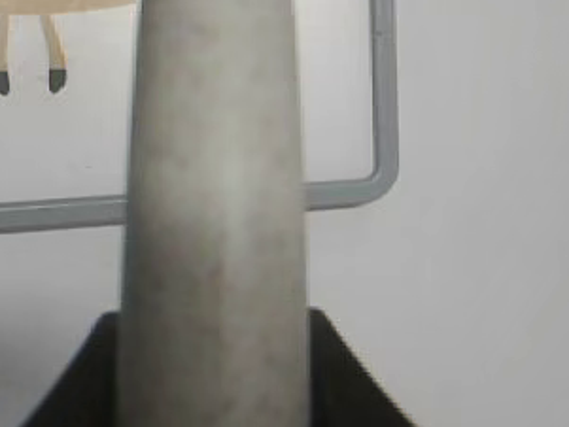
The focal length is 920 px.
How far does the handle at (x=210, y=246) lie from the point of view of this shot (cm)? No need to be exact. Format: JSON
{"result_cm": 8}
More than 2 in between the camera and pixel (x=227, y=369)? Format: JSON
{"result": true}
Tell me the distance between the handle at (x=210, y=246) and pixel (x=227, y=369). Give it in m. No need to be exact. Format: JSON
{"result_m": 0.01}
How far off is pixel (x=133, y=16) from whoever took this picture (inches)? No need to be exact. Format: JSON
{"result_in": 10}
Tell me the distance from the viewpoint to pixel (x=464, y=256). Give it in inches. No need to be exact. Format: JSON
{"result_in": 12}
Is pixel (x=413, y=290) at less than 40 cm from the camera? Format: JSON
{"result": true}
